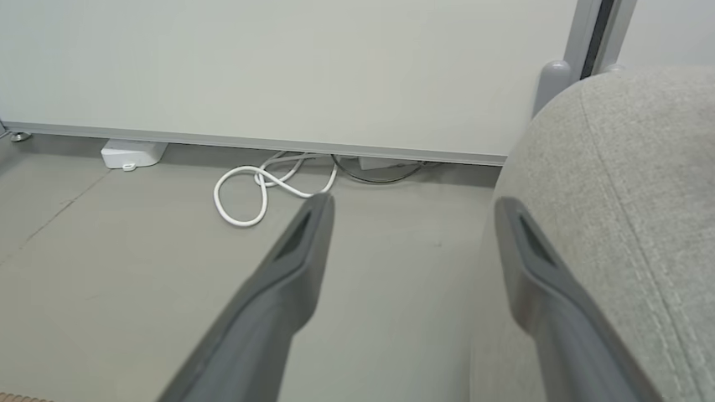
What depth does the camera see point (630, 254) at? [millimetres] 140 mm.
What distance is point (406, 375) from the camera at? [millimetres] 460 mm.
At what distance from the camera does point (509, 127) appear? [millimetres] 601 mm.
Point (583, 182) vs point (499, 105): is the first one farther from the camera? No.
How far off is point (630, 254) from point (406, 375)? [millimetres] 368 mm.
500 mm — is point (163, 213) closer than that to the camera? No.
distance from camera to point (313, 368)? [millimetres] 478 mm.
